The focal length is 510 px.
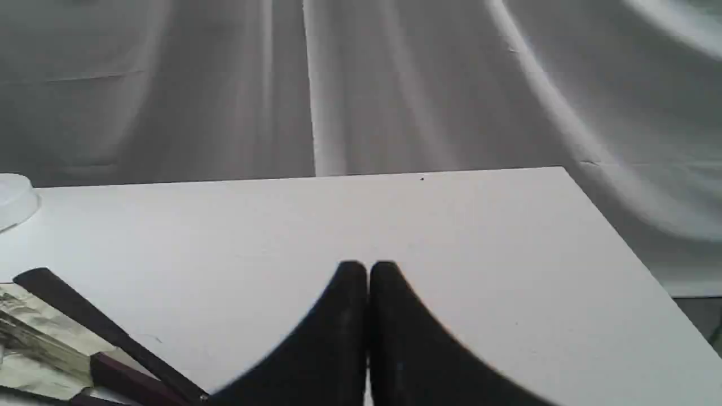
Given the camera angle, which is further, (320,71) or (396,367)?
(320,71)

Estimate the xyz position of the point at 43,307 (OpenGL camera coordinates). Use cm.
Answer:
(-28.9, -11.6, -45.8)

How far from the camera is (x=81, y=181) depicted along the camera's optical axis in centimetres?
148.5

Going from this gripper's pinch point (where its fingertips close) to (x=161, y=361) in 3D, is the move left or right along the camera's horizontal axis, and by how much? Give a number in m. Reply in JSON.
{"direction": "left", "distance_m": 0.162}

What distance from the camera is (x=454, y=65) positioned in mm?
1250

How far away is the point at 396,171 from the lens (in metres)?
1.364

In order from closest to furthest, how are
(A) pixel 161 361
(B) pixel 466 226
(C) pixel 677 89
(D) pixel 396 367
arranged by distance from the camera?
(D) pixel 396 367
(A) pixel 161 361
(B) pixel 466 226
(C) pixel 677 89

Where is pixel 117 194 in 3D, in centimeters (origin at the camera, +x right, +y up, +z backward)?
(-33.3, -2.4, -68.3)

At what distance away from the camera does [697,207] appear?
4.183 ft

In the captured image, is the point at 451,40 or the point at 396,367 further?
the point at 451,40

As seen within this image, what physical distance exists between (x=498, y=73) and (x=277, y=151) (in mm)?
600

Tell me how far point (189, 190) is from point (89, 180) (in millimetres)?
977

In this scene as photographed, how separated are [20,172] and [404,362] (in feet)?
5.780

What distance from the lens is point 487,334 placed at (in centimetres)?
40.9

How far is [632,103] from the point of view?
3.981 ft

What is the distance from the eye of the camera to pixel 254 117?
4.388ft

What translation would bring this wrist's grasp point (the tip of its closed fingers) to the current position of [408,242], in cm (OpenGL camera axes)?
(4.4, -4.0, -41.7)

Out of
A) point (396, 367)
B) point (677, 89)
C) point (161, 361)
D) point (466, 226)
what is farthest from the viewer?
point (677, 89)

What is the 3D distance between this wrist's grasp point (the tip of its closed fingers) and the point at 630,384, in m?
0.317

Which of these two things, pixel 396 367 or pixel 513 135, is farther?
pixel 513 135

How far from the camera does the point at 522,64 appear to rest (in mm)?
1214

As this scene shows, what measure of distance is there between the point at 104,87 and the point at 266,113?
454 millimetres

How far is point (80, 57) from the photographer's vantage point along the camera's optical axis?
53.77 inches

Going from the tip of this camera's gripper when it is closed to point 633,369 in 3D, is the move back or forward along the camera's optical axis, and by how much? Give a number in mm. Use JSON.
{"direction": "forward", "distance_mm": 246}

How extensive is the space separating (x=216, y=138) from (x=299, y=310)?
3.315ft

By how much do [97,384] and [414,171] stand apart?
1041mm

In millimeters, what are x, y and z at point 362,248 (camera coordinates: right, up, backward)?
(-5, -75, -532)
